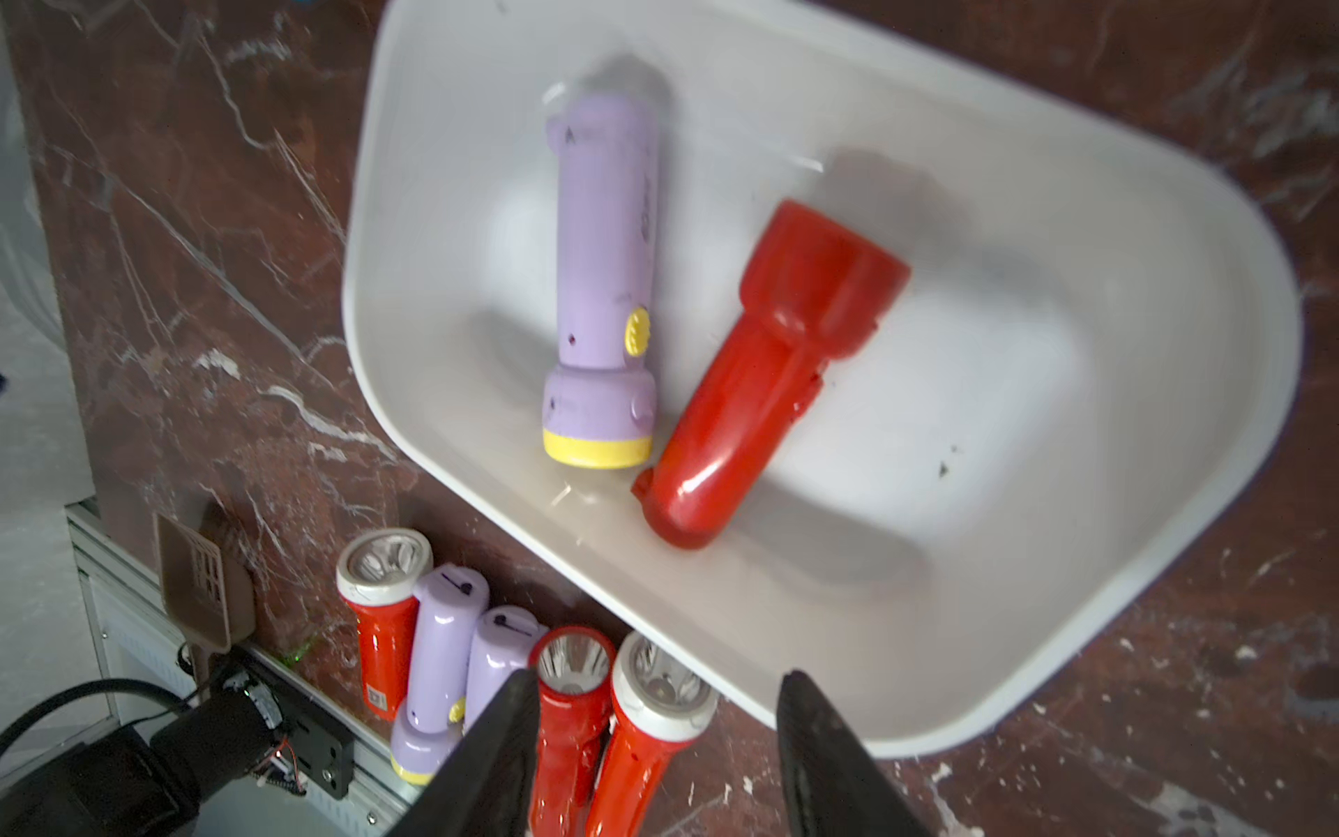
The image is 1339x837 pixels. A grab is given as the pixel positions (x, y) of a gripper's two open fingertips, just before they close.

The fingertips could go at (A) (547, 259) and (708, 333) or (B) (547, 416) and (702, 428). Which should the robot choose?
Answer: A

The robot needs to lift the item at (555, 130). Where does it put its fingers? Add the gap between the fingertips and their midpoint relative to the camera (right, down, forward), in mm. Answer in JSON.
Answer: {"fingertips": [[552, 284], [703, 305]], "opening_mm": 68, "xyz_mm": [-12, -48, 193]}

